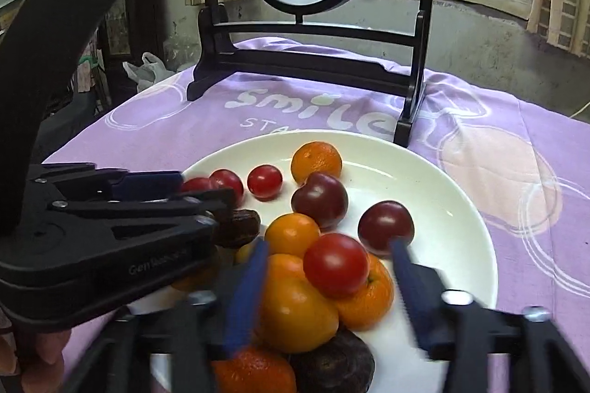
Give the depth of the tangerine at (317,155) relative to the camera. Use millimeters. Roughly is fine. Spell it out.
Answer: Two hundred thirty-six millimetres.
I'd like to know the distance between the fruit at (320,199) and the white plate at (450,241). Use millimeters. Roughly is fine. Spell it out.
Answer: One hundred two millimetres.
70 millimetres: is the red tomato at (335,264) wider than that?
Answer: No.
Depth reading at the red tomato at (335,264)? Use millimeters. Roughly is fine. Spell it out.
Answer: One hundred twenty-three millimetres.
